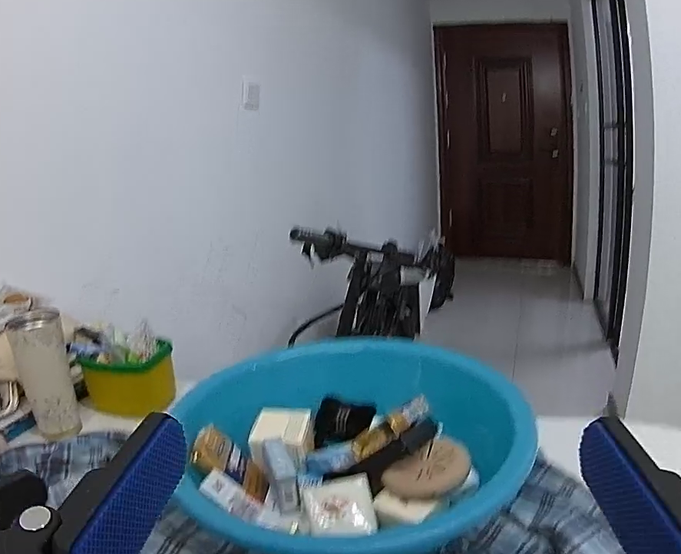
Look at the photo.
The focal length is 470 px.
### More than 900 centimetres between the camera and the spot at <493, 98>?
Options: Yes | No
No

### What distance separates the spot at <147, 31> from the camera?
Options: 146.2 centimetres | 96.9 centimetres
96.9 centimetres

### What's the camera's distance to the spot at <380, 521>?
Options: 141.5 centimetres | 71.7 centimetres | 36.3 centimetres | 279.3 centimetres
36.3 centimetres

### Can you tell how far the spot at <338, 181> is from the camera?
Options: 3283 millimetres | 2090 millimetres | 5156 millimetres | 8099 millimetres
2090 millimetres

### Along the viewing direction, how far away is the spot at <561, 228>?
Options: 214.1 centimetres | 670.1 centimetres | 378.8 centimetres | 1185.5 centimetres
378.8 centimetres

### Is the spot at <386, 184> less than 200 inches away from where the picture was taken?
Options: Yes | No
Yes

